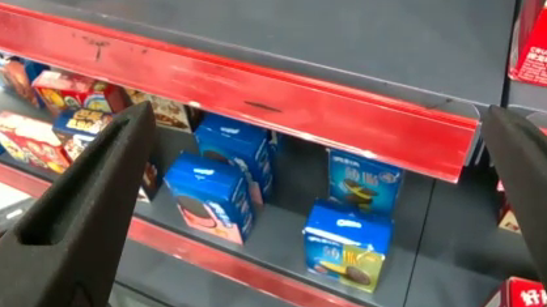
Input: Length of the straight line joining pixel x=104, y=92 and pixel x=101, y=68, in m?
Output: around 0.409m
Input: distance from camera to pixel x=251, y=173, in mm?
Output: around 614mm
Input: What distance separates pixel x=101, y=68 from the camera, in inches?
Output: around 12.9in
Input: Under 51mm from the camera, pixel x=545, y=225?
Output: nope
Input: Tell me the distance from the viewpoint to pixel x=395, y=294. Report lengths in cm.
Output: around 57.7cm
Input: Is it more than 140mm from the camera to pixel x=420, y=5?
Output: yep
